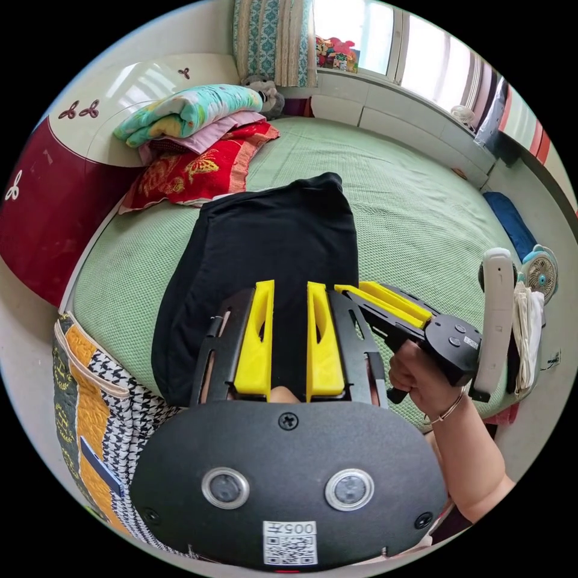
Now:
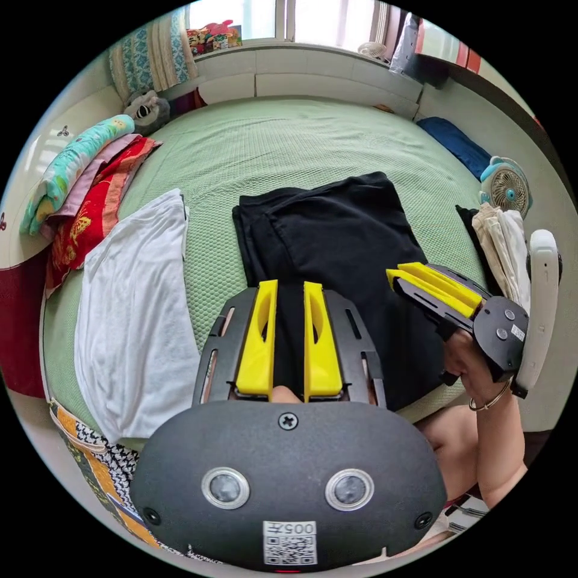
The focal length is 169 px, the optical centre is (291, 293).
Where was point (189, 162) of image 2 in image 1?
[319, 168]
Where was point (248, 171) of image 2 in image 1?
[375, 201]
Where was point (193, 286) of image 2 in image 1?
hidden
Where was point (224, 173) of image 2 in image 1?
[359, 195]
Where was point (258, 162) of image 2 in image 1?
[383, 198]
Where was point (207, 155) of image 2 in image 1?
[335, 170]
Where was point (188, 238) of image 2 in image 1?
hidden
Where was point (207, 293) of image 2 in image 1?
hidden
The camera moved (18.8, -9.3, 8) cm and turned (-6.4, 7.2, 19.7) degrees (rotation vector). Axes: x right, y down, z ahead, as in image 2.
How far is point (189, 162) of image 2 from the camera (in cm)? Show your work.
In image 1: (319, 168)
Lens distortion: too large to triangulate
Depth by eye: about 36.5 cm
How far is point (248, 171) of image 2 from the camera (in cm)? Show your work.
In image 1: (375, 201)
Lens distortion: too large to triangulate
Depth by eye: about 32.1 cm
